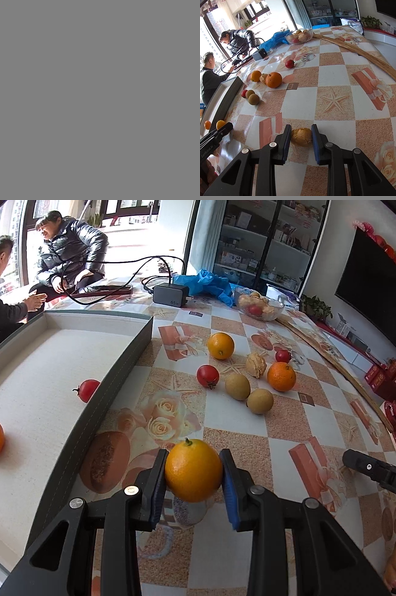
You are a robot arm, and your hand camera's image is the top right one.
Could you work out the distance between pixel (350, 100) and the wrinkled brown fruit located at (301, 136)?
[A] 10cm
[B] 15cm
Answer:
A
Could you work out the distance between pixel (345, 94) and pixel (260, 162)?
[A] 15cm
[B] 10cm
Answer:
A
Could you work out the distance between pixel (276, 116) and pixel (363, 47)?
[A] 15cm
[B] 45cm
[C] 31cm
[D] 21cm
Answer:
C
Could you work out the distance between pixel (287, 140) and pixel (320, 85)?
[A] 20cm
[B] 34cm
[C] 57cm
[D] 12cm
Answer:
D
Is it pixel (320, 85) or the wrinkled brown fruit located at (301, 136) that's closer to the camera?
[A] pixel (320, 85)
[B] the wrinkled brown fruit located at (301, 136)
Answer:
B
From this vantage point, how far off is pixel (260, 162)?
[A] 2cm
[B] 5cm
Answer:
B
